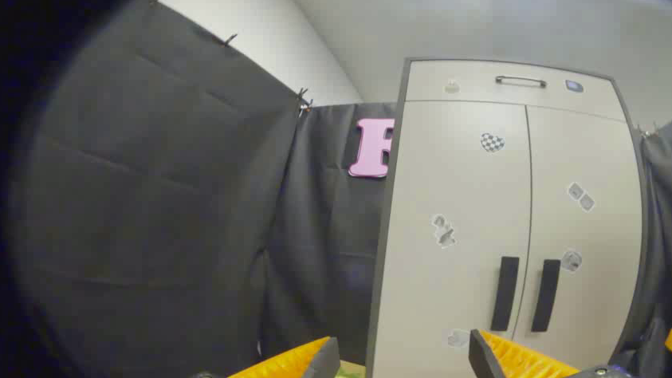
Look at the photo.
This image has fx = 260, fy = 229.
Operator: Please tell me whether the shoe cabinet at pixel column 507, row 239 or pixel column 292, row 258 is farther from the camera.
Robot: I'd go with pixel column 292, row 258.
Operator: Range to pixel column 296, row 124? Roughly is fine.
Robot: About 127 centimeters.
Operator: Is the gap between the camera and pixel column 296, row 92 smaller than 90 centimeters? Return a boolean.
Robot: False
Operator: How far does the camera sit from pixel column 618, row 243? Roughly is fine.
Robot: The depth is 23 centimeters.
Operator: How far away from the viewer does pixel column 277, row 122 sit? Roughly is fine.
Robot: Depth: 120 centimeters.
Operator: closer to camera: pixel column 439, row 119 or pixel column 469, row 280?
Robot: It's pixel column 469, row 280.
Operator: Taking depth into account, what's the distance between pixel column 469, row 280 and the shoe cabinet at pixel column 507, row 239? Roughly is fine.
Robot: Approximately 10 centimeters.
